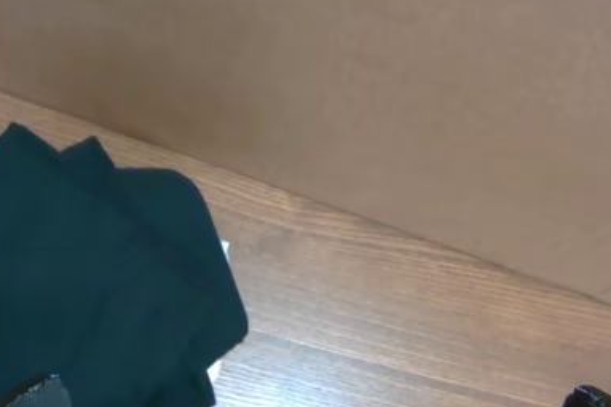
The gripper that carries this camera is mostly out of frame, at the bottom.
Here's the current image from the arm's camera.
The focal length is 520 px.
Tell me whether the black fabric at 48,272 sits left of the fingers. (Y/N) Y
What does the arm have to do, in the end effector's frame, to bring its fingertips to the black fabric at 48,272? left by 14.7cm; down by 7.8cm; forward by 17.0cm
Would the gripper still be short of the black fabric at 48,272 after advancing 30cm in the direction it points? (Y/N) N
